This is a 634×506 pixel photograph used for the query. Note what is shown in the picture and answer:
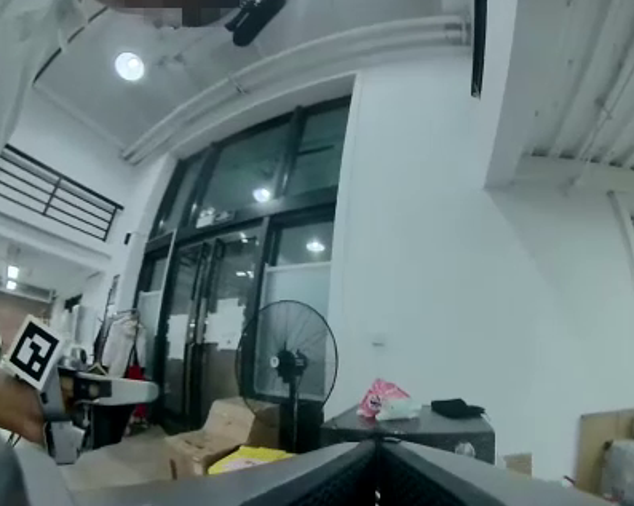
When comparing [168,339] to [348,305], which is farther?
[168,339]

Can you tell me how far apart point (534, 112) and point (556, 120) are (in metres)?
0.493

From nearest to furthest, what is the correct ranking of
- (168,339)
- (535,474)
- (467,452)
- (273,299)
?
1. (467,452)
2. (535,474)
3. (273,299)
4. (168,339)

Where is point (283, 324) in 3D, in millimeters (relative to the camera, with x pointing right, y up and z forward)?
(-261, -518, 1783)

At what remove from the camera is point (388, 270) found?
1663 mm

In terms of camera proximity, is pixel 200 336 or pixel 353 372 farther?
pixel 200 336

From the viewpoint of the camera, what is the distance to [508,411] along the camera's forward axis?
3.055ft

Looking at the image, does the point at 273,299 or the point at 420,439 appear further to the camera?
the point at 273,299

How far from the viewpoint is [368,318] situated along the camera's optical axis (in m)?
1.589

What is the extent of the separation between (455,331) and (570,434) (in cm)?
106.4

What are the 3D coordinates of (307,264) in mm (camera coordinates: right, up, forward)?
(-95, -106, 2433)

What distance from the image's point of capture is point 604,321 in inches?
33.03

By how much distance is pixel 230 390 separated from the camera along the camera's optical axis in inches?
89.06

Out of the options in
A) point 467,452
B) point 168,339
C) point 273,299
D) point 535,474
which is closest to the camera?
point 467,452

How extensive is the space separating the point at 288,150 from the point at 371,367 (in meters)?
2.873

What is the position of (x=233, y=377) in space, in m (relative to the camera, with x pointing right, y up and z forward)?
(-0.903, -1.200, 2.294)

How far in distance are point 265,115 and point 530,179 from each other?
12.231ft

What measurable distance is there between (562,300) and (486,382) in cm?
77.6

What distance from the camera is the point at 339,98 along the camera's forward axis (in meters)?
3.409

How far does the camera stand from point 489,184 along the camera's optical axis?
156.6 cm

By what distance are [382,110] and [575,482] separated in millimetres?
3563

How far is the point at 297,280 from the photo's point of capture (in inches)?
94.74

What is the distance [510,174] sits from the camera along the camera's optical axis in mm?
1428
